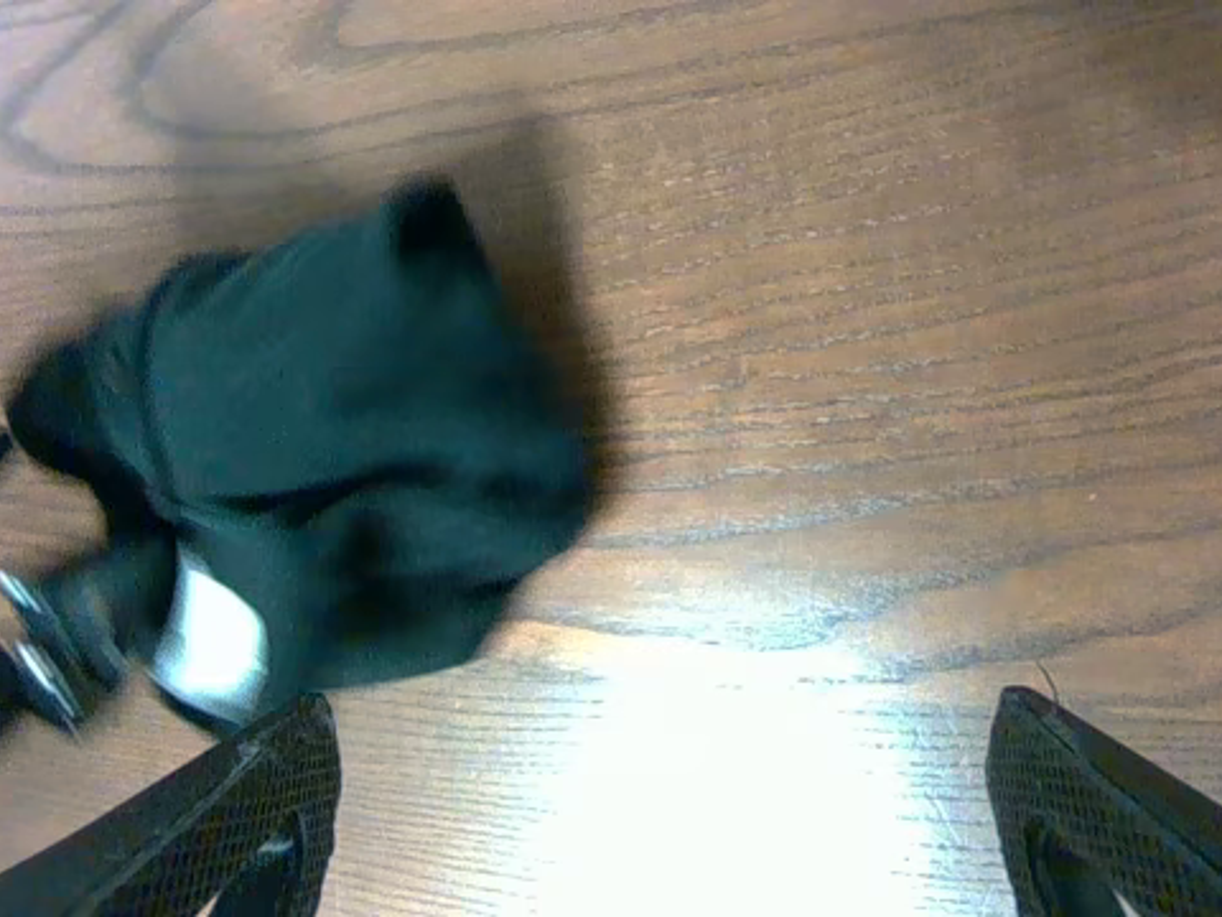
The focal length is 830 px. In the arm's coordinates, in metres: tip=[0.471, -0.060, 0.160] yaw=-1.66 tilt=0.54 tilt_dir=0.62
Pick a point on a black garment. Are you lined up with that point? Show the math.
Black garment: at (304, 421)
Where the gripper would land: (860, 557)
Gap right in the image ~ -0.168 m
Gap up in the image ~ 0.040 m
Image right, in the arm's axes = (cos(yaw), sin(yaw)) = (cos(-1.66), sin(-1.66)) = (-0.089, -0.996)
Image up, in the arm's axes = (-sin(yaw), cos(yaw)) = (0.996, -0.089)
Move = gap right * image right + gap up * image up = -0.168 * (-0.089, -0.996) + 0.040 * (0.996, -0.089) = (0.055, 0.164) m
New position = tip + move = (0.471, -0.060) + (0.055, 0.164) = (0.526, 0.104) m
Distance to move = sqrt(0.055**2 + 0.164**2) = 0.173 m
Lined up (within 0.02 m)? 0.173 >= 0.02, so no
